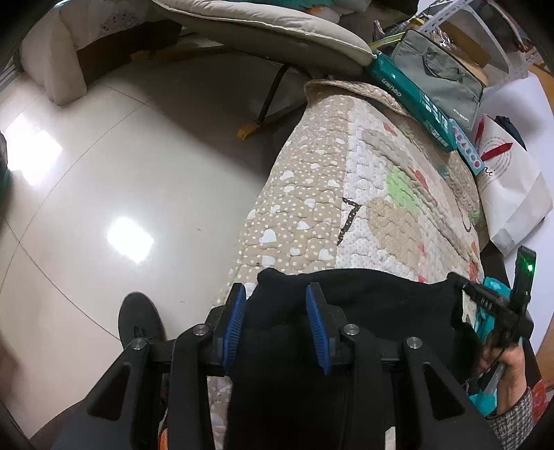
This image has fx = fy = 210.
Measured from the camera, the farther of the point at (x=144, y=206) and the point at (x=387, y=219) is the point at (x=144, y=206).
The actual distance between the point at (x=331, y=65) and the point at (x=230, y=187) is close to 41.6 centimetres.
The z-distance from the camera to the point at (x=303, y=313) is 15.2 centimetres.
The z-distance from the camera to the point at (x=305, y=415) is 10.4 centimetres.
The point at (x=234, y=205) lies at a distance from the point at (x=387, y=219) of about 41.2 centimetres.
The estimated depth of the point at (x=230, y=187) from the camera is 57.5 centimetres.
